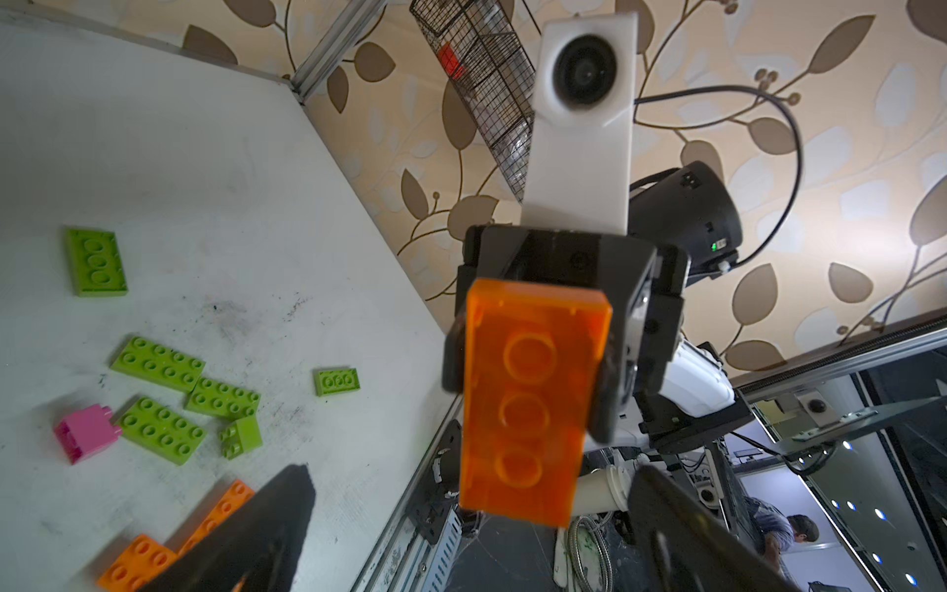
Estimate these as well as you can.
| the orange lego brick @ (528,438) alignment move from the gripper's centerline | 14 millimeters to the right; 20 millimeters up. |
| left/right shift for the small pink brick @ (87,434) | 290 millimeters to the left. |
| left or right from the jaws to the small green brick @ (96,274) | Left. |
| the small pink brick @ (87,434) approach depth from fingertips | 116 millimeters. |
